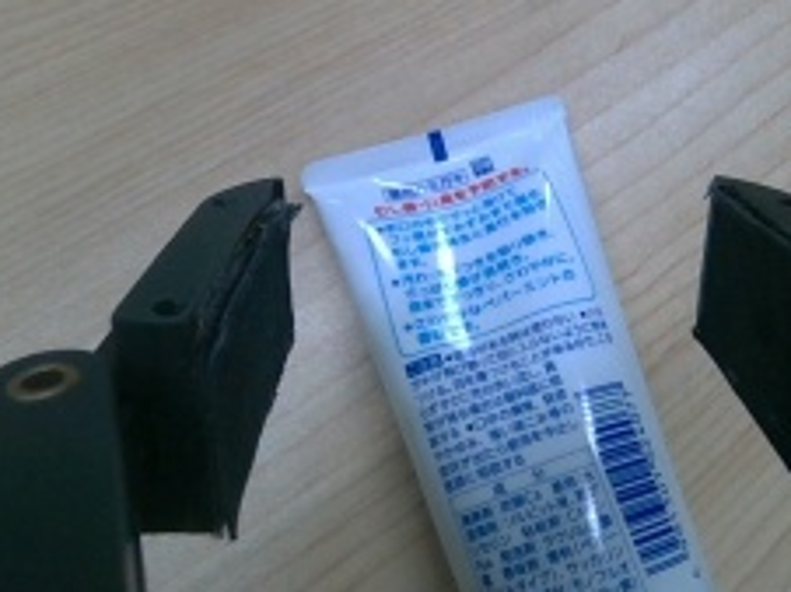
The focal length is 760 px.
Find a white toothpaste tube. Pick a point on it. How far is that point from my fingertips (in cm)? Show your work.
Where the fingertips would meet: at (485, 233), depth ~ 11.2 cm
White toothpaste tube: at (456, 208), depth ~ 16.5 cm
Forward = object depth - fingertip depth = 16.5 - 11.2 = 5.3 cm
Right of the fingertips ~ -0.1 cm
Down from the fingertips ~ -0.2 cm
Straight-line distance = sqrt(forward**2 + right**2 + down**2) = sqrt(5.3**2 + (-0.1)**2 + (-0.2)**2) = 5.3 cm
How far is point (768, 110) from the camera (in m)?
0.183
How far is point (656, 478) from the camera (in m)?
0.134
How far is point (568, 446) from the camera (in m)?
0.133
